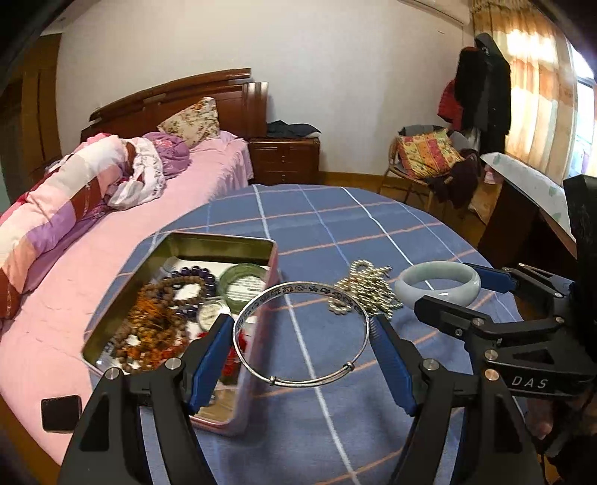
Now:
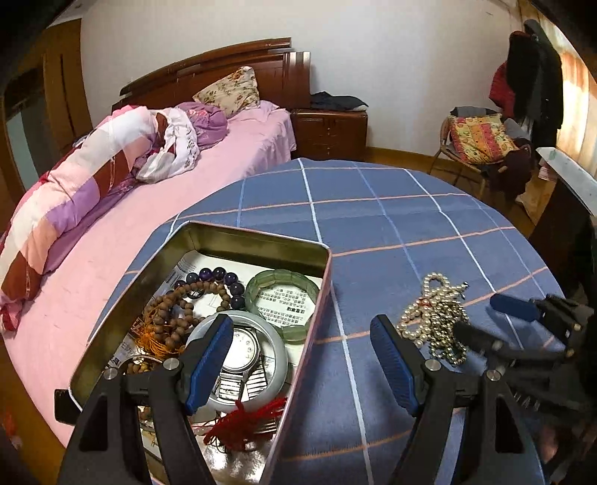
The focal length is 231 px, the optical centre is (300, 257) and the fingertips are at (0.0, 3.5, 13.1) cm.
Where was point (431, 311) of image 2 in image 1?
[357, 285]
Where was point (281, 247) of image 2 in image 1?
[243, 248]
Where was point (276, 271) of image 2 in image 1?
[240, 265]
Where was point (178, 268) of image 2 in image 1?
[163, 269]
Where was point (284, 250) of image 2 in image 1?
[245, 249]
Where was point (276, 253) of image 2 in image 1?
[239, 253]
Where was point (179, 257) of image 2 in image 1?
[162, 261]
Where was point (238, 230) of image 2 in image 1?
[213, 235]
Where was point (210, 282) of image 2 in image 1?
[189, 276]
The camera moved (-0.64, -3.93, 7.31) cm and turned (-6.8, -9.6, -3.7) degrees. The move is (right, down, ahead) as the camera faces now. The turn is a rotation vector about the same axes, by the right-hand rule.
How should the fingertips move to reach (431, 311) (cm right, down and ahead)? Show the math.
Match in image 1: (357, 285)
Lens distortion: too large to triangulate
Depth by eye ≈ 17.1 cm
Right of the camera ≈ 11.3 cm
Down from the camera ≈ 4.7 cm
From the fingertips = (right, down, depth) - fingertips = (11.3, 4.7, 17.1) - (0.0, 3.5, 13.1) = (11.3, 1.2, 4.0) cm
Between the fingers? no
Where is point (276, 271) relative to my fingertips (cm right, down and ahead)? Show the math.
Match in image 1: (240, 265)
Lens distortion: small
With the camera's turn undone = (240, 265) rotated by (6.8, 9.6, 3.7) degrees = (280, 235)
Shift in y = 235 - 271 = -36 px
Pixels from centre = 235 - 257 = -22 px
Depth = (focal length × move down - pixels from centre × move ahead) / shift = (231 × (-3.93) - (-22) × 7.31) / (-36) = (-907.83 - (-160.82)) / (-36) = -747.01 / (-36) = 20.8 cm
Right of the camera = (x - centre x) × depth / focal length = (276 - 300) × 20.8 / 231 = -2.2 cm
Down from the camera = (y - centre y) × depth / focal length = (271 - 257) × 20.8 / 231 = 1.3 cm
From the fingertips = (right, down, depth) - fingertips = (-2.2, 1.3, 20.8) - (0.0, 3.5, 13.1) = (-2.2, -2.2, 7.7) cm
Between the fingers? no
